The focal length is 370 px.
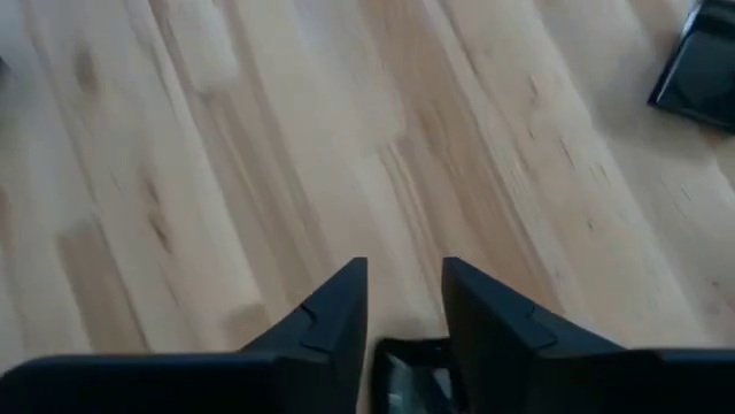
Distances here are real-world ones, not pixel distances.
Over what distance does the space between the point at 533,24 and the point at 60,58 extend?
0.330 m

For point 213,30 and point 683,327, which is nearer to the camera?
point 683,327

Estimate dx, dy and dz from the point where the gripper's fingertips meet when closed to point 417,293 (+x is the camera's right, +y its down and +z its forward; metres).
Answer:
(0.015, 0.032, 0.110)

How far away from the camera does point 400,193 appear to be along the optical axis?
0.224 m

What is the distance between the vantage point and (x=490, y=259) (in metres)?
0.213

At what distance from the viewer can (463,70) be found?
0.725 ft

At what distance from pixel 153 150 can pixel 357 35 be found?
0.522ft

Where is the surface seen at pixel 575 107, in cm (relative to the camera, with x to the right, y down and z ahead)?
(11.4, -5.6, 20.9)

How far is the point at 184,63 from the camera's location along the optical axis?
0.832ft

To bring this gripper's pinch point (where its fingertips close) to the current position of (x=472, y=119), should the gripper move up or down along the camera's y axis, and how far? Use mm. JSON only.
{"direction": "up", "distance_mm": 70}

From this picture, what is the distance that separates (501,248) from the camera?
21.2cm

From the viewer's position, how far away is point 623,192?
202mm

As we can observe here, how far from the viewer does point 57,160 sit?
0.875 ft

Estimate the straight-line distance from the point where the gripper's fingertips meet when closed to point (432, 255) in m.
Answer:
0.112

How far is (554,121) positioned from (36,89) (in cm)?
36.1

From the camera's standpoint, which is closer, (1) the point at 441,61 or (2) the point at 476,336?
(2) the point at 476,336

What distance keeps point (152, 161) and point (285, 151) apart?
0.320 ft

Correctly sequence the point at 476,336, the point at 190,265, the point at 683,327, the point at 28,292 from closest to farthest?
the point at 476,336, the point at 683,327, the point at 190,265, the point at 28,292

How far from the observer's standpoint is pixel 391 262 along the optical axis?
0.222m

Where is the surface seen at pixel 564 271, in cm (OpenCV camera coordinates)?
(10.6, 3.6, 20.6)

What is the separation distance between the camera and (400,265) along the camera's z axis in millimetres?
221

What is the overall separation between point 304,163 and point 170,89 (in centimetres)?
11.2

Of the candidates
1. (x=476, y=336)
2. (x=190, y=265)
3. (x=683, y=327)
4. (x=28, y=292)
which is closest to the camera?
(x=476, y=336)

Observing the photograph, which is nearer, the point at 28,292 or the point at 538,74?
the point at 538,74

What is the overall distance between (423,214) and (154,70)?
211 millimetres

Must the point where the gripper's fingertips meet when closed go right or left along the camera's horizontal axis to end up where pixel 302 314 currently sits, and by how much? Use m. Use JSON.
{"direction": "left", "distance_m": 0.024}

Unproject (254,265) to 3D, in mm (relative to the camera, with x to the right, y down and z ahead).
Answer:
(-76, 37, 237)
